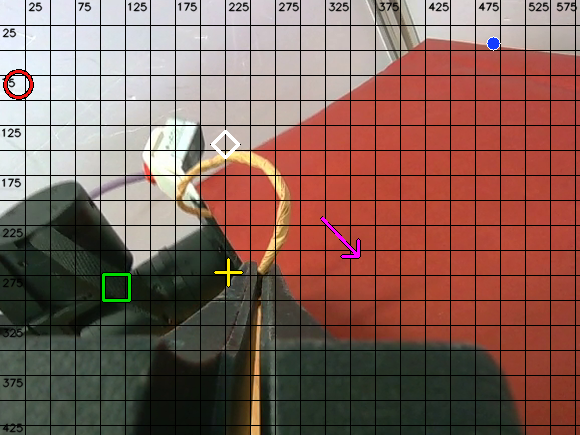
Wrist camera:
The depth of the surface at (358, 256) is 20.1 cm.
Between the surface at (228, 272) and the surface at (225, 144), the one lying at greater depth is the surface at (225, 144).
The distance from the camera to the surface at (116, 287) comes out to 21.8 cm.
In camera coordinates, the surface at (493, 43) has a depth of 41.3 cm.
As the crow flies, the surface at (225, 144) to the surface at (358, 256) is 37.0 cm.
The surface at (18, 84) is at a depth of 40.9 cm.
